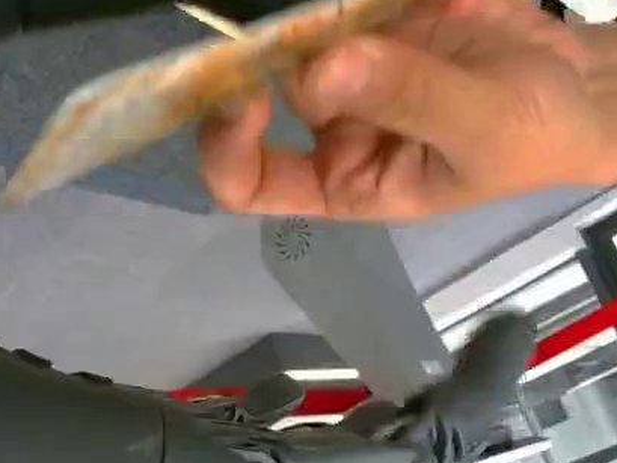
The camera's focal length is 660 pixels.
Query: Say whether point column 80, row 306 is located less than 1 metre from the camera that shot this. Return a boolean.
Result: False
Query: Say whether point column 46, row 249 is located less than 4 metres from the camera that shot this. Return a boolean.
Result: True
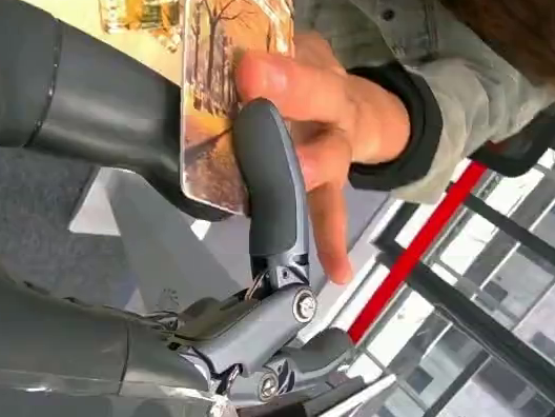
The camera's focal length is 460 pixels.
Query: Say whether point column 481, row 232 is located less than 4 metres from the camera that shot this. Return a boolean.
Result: True
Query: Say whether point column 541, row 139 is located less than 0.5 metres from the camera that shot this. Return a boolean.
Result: False
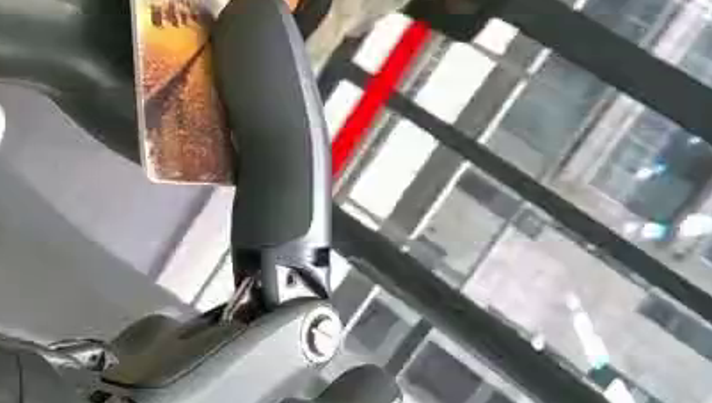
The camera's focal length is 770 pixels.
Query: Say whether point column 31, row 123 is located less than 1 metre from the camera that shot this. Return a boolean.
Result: False
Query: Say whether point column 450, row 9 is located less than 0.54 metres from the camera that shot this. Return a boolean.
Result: False
